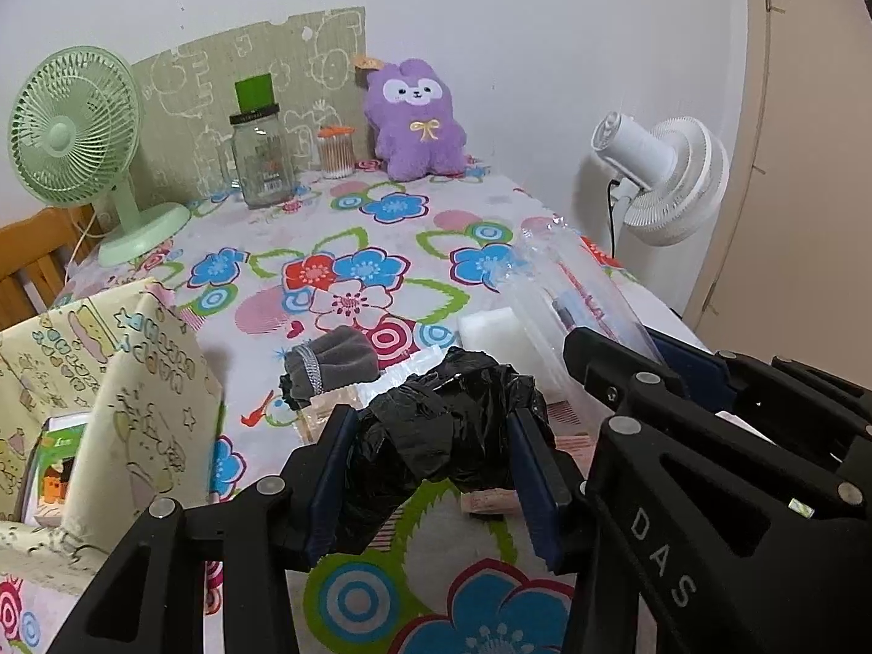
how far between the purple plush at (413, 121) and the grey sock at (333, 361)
Estimated: 42.2 cm.
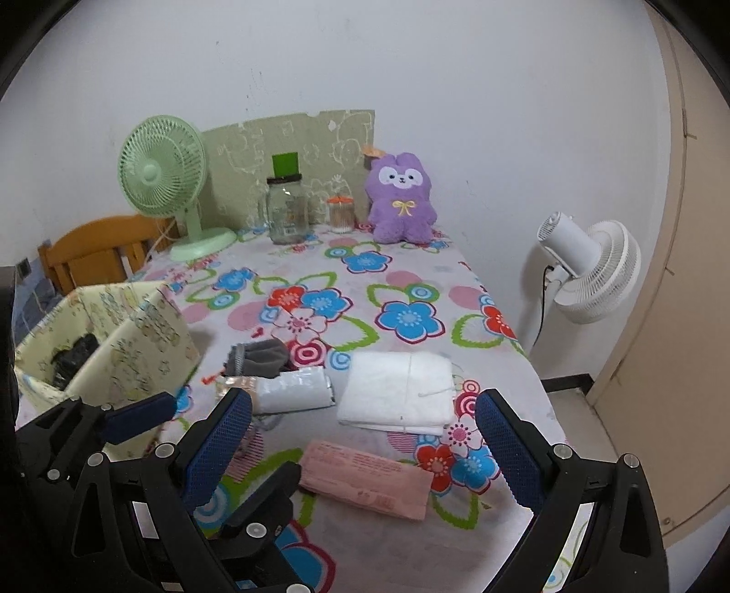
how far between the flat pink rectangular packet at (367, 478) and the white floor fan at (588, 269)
Estimated: 65.8 cm.
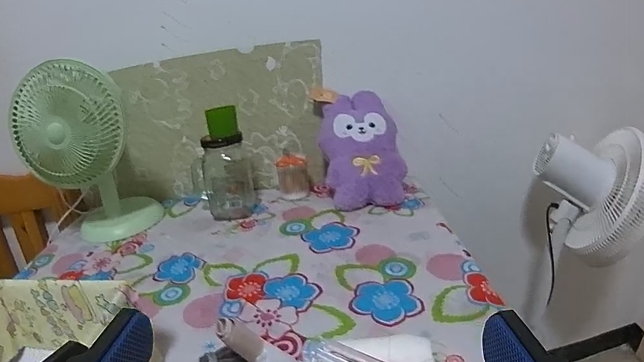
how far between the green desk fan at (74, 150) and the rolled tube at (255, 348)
Estimated: 45.5 cm.
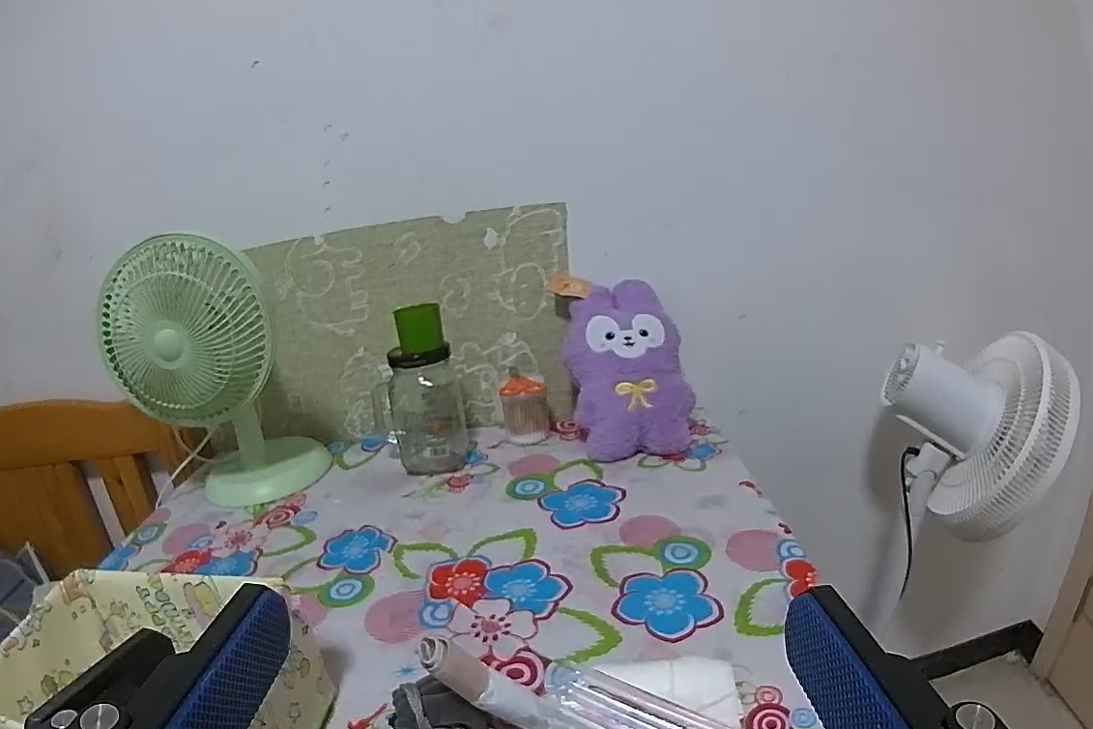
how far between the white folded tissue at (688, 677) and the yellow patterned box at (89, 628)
Estimated: 41.6 cm.
